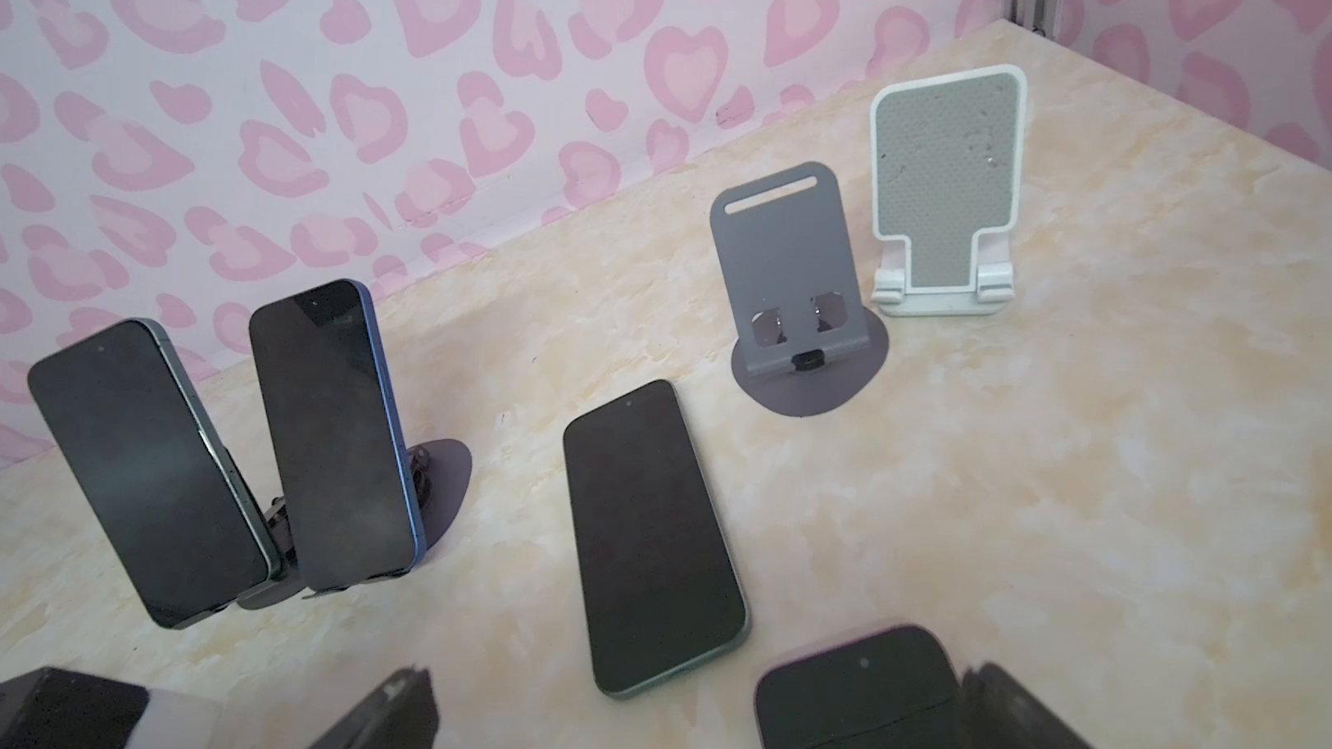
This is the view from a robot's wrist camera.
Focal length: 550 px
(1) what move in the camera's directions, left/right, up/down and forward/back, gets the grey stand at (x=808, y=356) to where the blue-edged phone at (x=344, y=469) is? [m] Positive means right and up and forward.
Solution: -0.238, -0.054, +0.017
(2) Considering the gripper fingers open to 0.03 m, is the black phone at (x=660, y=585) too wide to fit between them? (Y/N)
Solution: Y
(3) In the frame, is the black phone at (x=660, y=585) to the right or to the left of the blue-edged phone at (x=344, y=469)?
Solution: right
